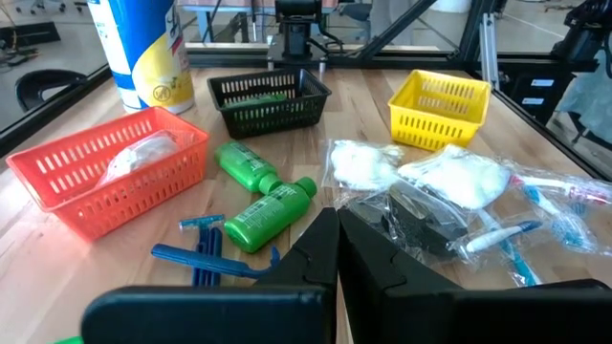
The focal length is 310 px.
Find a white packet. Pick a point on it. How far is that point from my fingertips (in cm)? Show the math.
Where the fingertips would meet: at (337, 228), depth ~ 11.0 cm
White packet: at (140, 157), depth ~ 28.9 cm
Forward = object depth - fingertip depth = 28.9 - 11.0 = 17.9 cm
Right of the fingertips ~ -16.8 cm
Down from the fingertips ~ -3.6 cm
Total distance = sqrt(forward**2 + right**2 + down**2) = sqrt(17.9**2 + (-16.8)**2 + (-3.6)**2) = 24.8 cm
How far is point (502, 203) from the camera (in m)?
0.320
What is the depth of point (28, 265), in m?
0.261
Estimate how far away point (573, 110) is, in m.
2.379
